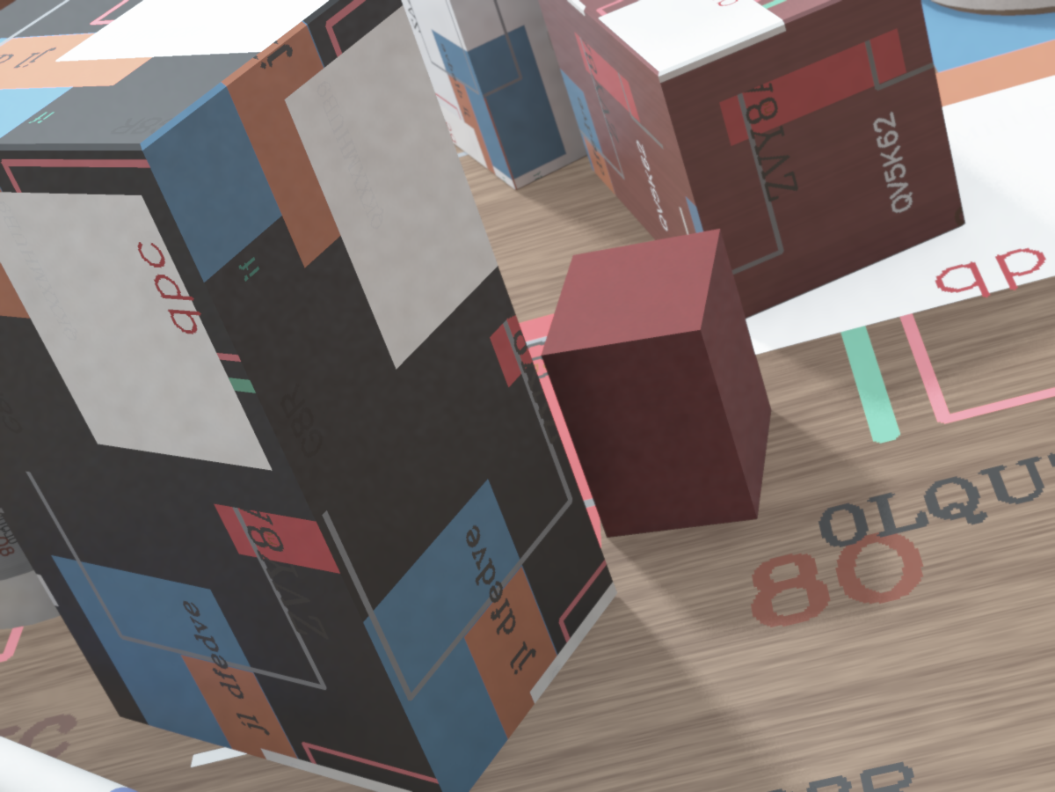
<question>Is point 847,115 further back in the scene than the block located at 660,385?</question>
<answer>Yes</answer>
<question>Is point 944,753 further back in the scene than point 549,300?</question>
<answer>No</answer>
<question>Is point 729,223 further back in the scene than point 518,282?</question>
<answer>No</answer>
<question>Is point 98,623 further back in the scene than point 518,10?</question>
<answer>No</answer>
